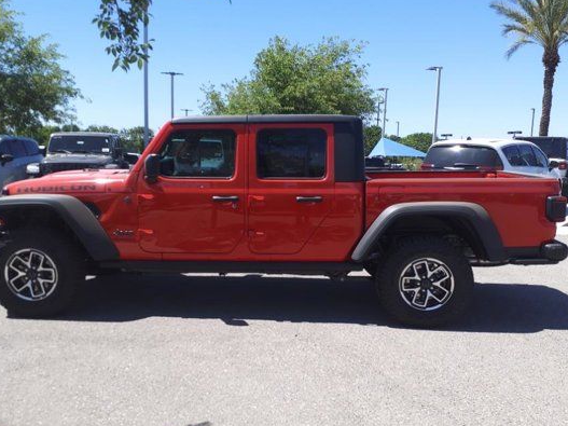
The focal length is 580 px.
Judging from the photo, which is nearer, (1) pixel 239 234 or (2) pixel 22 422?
(2) pixel 22 422

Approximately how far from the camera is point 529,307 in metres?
5.95

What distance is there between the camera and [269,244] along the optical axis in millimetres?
5201

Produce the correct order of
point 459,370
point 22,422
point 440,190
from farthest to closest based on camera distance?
point 440,190 > point 459,370 > point 22,422

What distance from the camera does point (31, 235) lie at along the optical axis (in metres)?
5.25

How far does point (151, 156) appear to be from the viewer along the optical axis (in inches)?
200

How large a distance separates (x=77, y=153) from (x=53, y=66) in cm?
1026

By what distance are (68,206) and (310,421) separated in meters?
3.00

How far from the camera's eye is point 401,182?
5.10m

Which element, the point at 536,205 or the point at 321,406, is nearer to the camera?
the point at 321,406

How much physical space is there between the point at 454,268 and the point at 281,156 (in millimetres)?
1810

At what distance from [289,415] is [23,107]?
22834 mm

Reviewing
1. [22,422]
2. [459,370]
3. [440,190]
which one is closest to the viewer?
[22,422]

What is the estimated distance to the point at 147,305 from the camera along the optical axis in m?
5.79

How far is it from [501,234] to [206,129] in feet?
9.13

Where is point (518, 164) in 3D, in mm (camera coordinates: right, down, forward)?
(4663, -961, 11582)

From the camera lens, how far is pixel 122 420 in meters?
3.36

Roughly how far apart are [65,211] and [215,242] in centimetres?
134

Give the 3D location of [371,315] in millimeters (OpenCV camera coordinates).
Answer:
(839, 985, 5570)

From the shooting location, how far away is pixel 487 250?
503cm

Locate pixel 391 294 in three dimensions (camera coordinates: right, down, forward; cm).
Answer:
(95, 72, 512)

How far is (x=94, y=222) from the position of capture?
518 centimetres

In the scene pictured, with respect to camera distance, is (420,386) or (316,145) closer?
(420,386)
